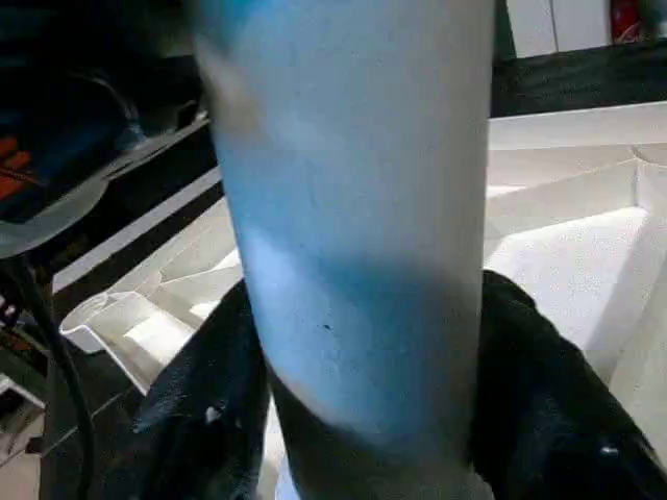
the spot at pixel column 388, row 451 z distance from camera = 76 millimetres
